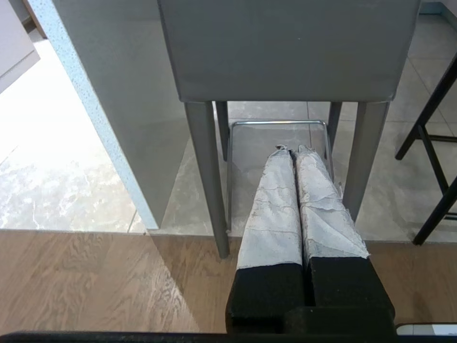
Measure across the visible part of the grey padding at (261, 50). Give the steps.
Actual size: about 37.3 cm
Edges: (168, 50), (407, 50)
Apparent size = 407 - 168 = 239 px
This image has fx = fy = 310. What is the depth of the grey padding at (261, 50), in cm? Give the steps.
Distance = focal length * actual size / apparent size = 310 * 37.3 / 239 = 48.4 cm
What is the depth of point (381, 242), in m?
0.97
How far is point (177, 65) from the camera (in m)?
0.50
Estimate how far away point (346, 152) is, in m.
1.24
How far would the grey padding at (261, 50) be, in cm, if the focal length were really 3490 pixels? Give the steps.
Distance = focal length * actual size / apparent size = 3490 * 37.3 / 239 = 544.7 cm
